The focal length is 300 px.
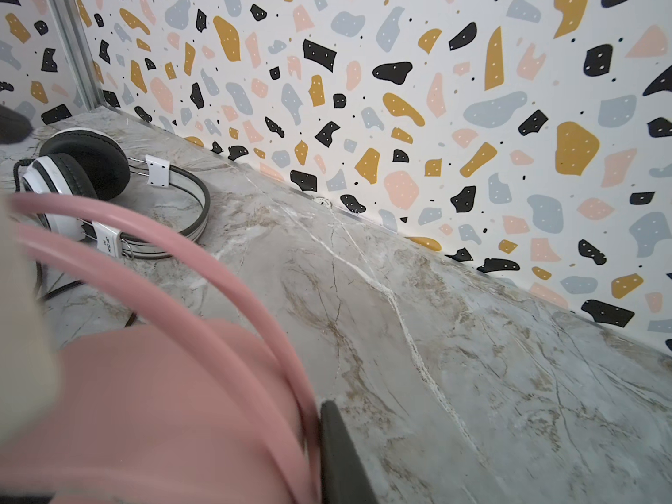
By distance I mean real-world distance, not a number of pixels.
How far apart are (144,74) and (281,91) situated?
31.5 cm

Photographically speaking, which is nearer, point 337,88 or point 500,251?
point 337,88

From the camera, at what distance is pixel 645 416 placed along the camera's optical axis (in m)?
0.378

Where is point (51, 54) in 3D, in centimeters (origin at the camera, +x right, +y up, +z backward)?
(-56.7, 36.9, -52.7)

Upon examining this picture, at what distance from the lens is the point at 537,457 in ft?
1.034

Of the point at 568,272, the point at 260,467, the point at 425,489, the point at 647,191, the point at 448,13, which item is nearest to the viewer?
the point at 260,467

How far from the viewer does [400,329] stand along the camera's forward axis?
0.380m

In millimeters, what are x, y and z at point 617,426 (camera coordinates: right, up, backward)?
(300, -176, -361)

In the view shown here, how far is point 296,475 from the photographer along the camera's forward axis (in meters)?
0.067

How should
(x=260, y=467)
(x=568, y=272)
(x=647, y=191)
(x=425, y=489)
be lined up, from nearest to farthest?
1. (x=260, y=467)
2. (x=425, y=489)
3. (x=647, y=191)
4. (x=568, y=272)

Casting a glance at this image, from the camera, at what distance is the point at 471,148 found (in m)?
0.424

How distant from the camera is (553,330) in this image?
17.20 inches

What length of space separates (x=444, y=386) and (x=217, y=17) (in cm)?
57.6

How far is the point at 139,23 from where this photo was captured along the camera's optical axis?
0.491 meters

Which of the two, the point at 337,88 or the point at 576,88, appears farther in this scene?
the point at 337,88

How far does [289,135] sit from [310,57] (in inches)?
4.71

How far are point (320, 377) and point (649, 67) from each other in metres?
0.437

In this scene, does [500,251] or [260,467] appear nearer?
[260,467]

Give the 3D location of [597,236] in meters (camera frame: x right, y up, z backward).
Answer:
(0.337, 0.019, -0.431)

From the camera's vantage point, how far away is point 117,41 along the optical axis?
1.725 ft

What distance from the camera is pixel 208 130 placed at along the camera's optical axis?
57.2cm

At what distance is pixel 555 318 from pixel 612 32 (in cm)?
31.8

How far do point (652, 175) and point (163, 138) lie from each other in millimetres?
731
